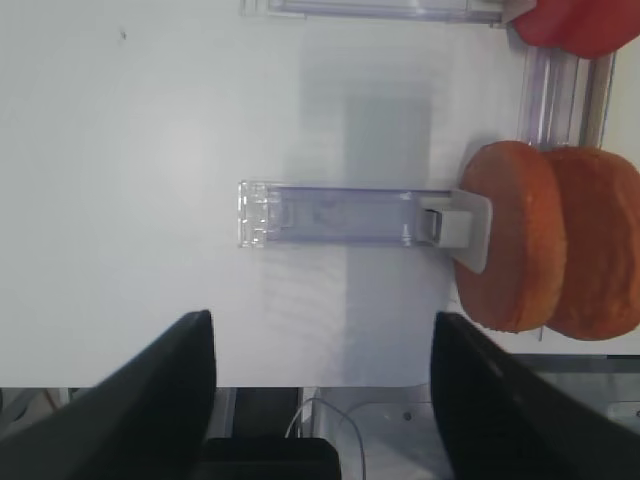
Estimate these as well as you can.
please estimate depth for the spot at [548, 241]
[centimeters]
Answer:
20.0 cm
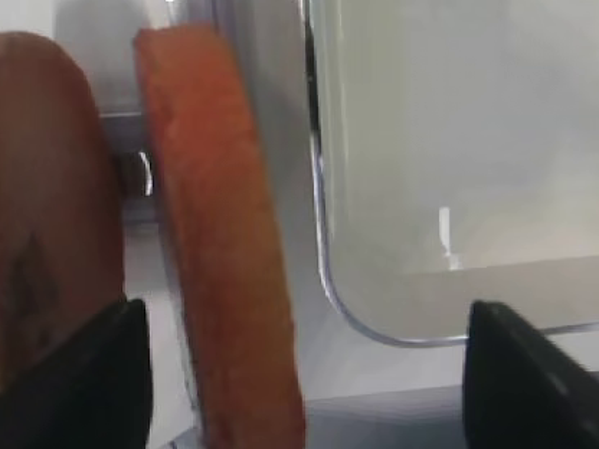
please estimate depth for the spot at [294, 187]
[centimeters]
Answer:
20.5 cm
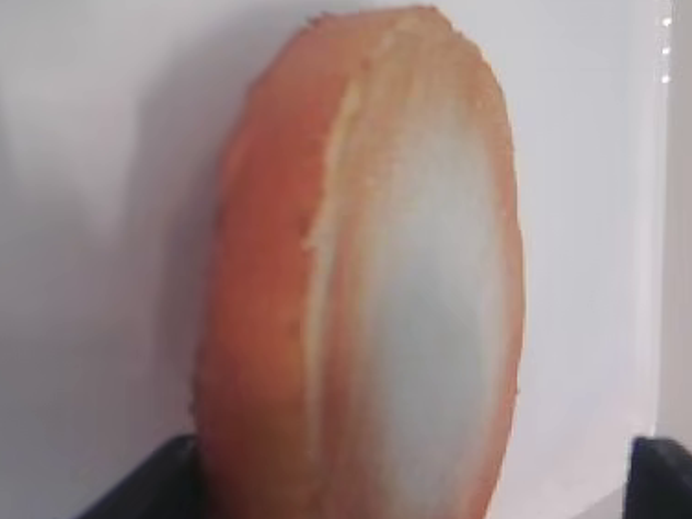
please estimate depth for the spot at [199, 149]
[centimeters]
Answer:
14.7 cm
